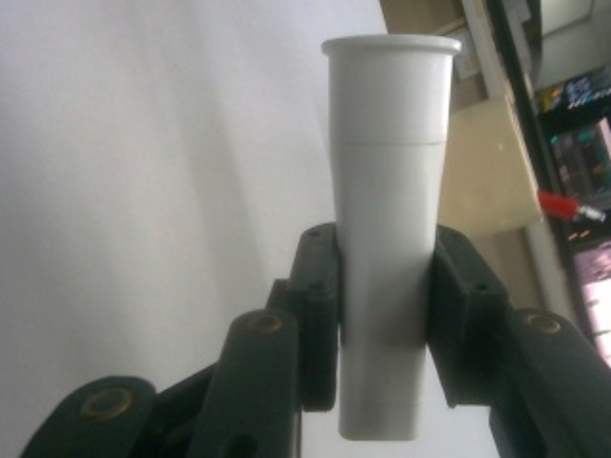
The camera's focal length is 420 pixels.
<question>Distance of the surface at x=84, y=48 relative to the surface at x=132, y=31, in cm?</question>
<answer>2.6cm.</answer>
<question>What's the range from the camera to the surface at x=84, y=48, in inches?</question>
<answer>5.6in.</answer>
